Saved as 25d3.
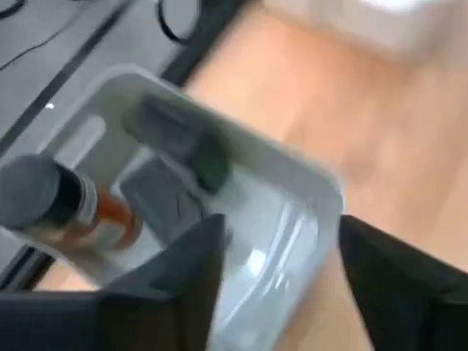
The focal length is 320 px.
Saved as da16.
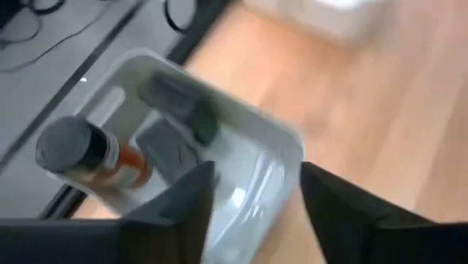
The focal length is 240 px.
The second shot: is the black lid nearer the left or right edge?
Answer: left
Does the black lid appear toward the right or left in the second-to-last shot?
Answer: left
